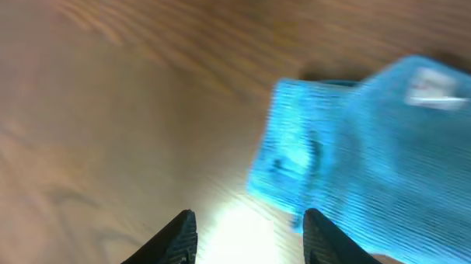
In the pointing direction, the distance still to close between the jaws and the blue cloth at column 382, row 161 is 6 centimetres.
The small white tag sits 14 centimetres from the camera.
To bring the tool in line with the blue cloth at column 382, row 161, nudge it right.
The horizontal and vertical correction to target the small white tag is 10 centimetres right and 3 centimetres up.
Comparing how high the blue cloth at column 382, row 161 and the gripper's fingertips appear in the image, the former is higher.
